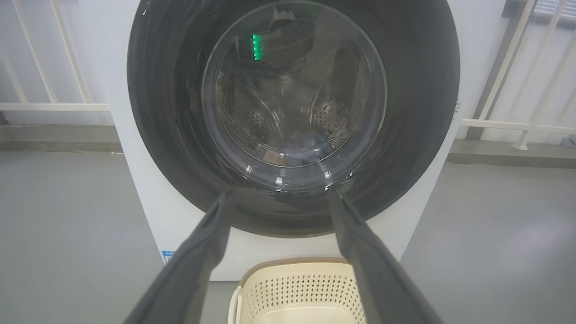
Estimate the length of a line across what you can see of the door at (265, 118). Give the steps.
Actual span ≈ 49.3 cm
Opposite edges: (134, 118), (452, 118)
Span in pixels = 452 − 134 = 318 px
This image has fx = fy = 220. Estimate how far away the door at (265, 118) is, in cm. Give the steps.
Depth = focal length × actual span ÷ span in pixels = 220 × 49.3 ÷ 318 = 34.1 cm
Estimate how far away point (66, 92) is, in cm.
108.7
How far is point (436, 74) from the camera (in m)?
0.310
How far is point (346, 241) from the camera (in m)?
0.081
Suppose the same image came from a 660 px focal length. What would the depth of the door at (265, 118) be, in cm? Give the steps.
Depth = focal length × actual span ÷ span in pixels = 660 × 49.3 ÷ 318 = 102.3 cm
